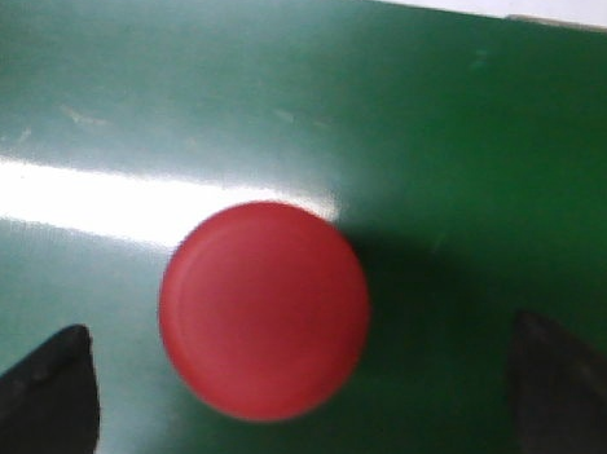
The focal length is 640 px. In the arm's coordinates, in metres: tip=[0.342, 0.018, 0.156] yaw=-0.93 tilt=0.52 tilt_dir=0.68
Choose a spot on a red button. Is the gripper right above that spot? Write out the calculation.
Red button: at (264, 300)
Going straight down, the gripper lands at: (312, 367)
Gap right in the image ≈ -0.009 m
Gap up in the image ≈ 0.012 m
Image right, in the arm's axes = (cos(yaw), sin(yaw)) = (cos(-0.93), sin(-0.93)) = (0.598, -0.802)
Image up, in the arm's axes = (-sin(yaw), cos(yaw)) = (0.802, 0.598)
Move = gap right × image right + gap up × image up = -0.009 × (0.598, -0.802) + 0.012 × (0.802, 0.598) = (0.004, 0.014) m
New position = tip + move = (0.342, 0.018) + (0.004, 0.014) = (0.346, 0.032) m
Length of the move = √(0.004² + 0.014²) = 0.015 m
Lined up (within 0.02 m)? 0.015 < 0.02, so yes
